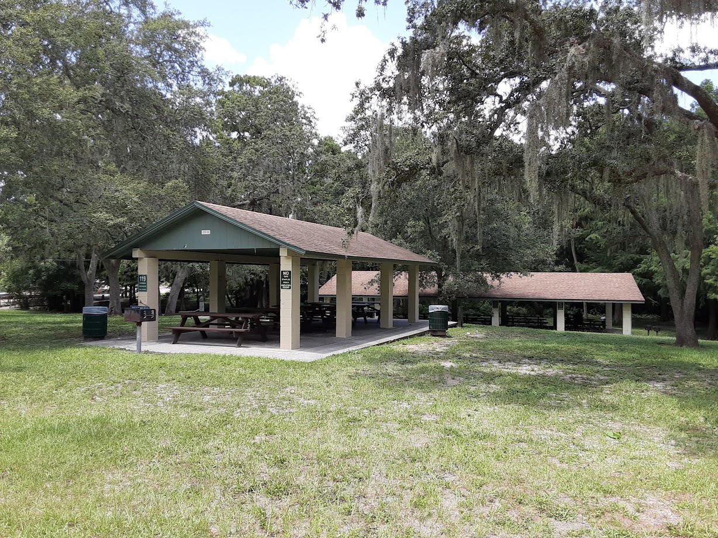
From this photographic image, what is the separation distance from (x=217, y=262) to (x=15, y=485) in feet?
42.9

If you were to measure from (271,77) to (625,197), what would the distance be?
66.6 feet

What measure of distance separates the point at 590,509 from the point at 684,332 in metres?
13.0

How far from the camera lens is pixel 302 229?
13461 mm

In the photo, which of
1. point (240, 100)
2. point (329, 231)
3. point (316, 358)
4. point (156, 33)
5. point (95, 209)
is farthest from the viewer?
point (240, 100)

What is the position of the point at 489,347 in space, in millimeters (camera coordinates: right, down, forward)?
(3379, 2050, 12656)

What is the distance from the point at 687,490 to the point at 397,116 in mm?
8813

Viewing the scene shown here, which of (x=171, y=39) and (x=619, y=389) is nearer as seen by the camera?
(x=619, y=389)

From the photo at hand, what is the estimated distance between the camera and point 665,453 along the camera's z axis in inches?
179

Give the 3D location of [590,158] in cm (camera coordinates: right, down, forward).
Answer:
(451, -217, 950)

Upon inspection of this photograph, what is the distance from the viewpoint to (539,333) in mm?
17922

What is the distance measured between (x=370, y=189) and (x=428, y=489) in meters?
8.72

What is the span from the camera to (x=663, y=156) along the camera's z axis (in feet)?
32.7

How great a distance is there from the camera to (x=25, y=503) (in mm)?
3369

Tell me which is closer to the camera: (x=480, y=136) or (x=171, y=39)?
(x=480, y=136)

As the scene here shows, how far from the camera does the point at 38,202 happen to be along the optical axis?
40.2 ft

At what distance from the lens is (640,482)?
3.88 metres

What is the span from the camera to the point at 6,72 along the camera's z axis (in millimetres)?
10836

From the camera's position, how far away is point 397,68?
382 inches

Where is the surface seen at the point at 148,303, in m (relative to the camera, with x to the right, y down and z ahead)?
(-5.32, 0.87, 12.33)

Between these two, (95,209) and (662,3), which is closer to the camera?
(662,3)

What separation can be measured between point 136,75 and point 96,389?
13502mm

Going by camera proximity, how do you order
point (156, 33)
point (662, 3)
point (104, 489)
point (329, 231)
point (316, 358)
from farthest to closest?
point (156, 33)
point (329, 231)
point (316, 358)
point (662, 3)
point (104, 489)
